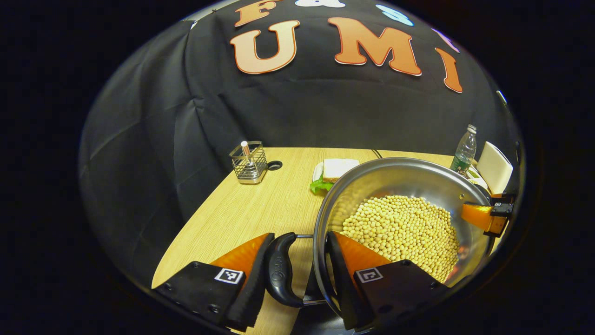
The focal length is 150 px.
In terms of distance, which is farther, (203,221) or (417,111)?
(417,111)

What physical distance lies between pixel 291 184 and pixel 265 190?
7.6cm

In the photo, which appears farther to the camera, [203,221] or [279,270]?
[203,221]

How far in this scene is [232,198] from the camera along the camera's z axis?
1.197 ft

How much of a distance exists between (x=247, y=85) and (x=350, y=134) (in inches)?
19.70

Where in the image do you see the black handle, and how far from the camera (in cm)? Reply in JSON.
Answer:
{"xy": [279, 270], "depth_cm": 7.8}

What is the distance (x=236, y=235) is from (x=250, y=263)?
217mm

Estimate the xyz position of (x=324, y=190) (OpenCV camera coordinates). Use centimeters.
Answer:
(7.1, 6.4, 37.0)

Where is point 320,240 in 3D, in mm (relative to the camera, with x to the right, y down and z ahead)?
(19, 66, 105)

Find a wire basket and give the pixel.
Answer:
[249,163]

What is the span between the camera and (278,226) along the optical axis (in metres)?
0.278

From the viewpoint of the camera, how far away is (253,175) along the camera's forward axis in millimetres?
400

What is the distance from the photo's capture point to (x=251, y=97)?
0.559m

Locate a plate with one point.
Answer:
(318, 171)

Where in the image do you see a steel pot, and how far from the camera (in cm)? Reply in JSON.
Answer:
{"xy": [395, 179], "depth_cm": 19.5}

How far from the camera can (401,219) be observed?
0.527 feet

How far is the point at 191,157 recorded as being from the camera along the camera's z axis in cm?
57.5

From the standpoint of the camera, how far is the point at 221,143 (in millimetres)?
665

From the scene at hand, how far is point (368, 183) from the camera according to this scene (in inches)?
7.49

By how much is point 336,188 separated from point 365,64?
1.818 ft

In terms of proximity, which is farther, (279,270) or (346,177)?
(346,177)
